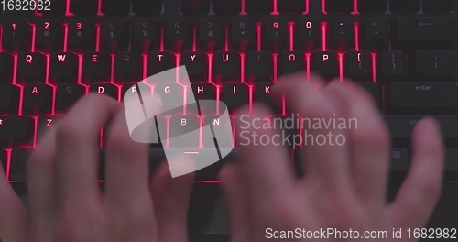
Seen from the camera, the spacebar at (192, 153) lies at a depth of 48.2 centimetres.
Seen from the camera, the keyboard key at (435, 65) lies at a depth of 48.6 centimetres.
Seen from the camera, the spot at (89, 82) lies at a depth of 49.1 centimetres.
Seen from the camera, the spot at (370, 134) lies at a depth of 46.4 centimetres.
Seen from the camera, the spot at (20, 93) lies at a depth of 49.2 centimetres.
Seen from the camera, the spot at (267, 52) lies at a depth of 48.9 centimetres.
